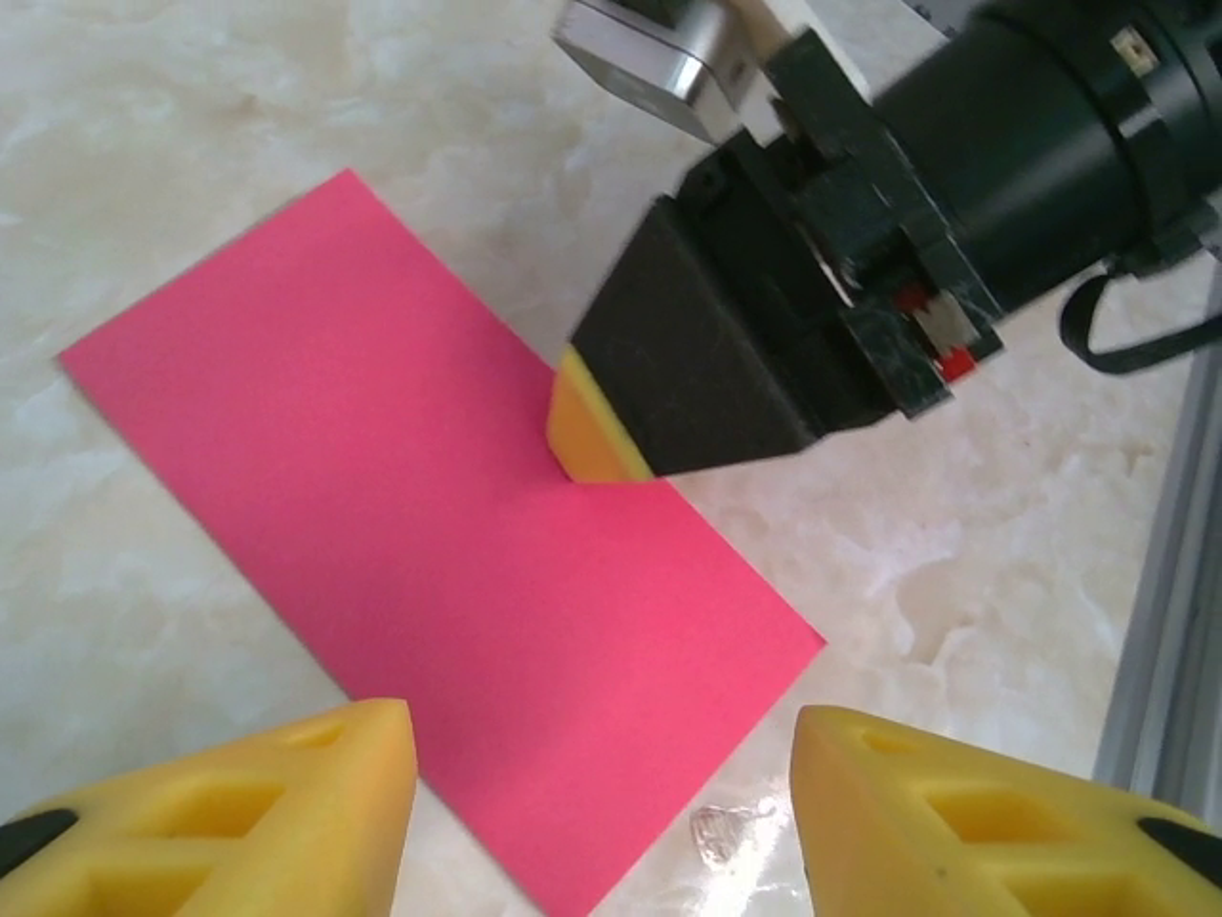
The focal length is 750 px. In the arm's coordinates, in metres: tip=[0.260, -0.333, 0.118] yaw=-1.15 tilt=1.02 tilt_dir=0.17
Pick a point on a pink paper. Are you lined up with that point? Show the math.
Pink paper: at (316, 386)
Going straight down, the gripper lands at: (437, 808)
Error right in the image ~ -0.048 m
Error up in the image ~ 0.108 m
Image right, in the arm's axes = (cos(yaw), sin(yaw)) = (cos(-1.15), sin(-1.15)) = (0.408, -0.913)
Image up, in the arm's axes = (-sin(yaw), cos(yaw)) = (0.913, 0.408)
Move = error right * image right + error up * image up = -0.048 * (0.408, -0.913) + 0.108 * (0.913, 0.408) = (0.079, 0.088) m
New position = tip + move = (0.260, -0.333) + (0.079, 0.088) = (0.339, -0.245) m
Length of the move = sqrt(0.079**2 + 0.088**2) = 0.118 m
Lined up (within 0.02 m)? 0.118 >= 0.02, so no
